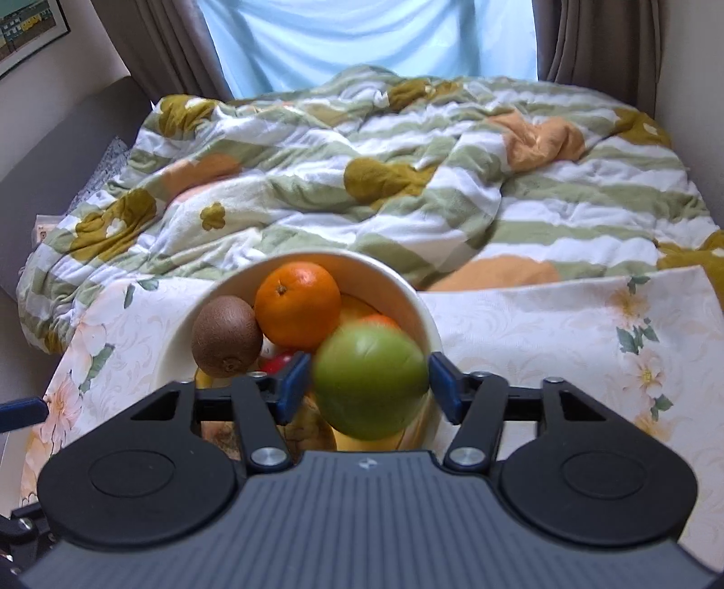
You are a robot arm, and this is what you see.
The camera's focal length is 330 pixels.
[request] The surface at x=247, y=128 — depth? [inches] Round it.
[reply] Around 29in.
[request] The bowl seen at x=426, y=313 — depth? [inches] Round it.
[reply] Around 7in.
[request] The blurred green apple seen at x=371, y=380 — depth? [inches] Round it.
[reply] Around 4in.
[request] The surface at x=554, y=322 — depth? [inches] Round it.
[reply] Around 8in.
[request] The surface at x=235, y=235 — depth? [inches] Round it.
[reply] Around 25in.
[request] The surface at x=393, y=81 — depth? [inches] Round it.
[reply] Around 36in.
